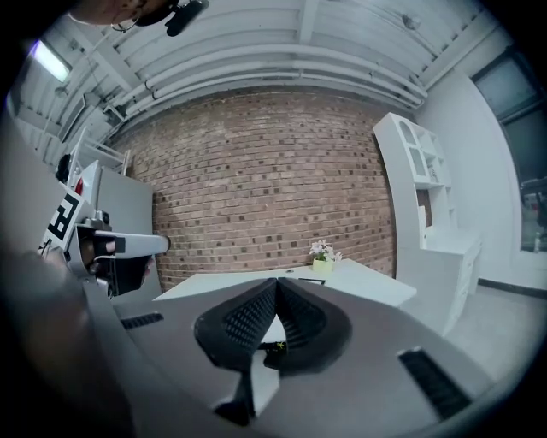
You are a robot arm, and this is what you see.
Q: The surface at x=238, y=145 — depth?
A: 971mm.
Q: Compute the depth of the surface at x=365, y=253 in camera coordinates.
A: 951mm.
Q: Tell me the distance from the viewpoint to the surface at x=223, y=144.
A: 968mm.
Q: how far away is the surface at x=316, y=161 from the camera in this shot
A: 987mm.
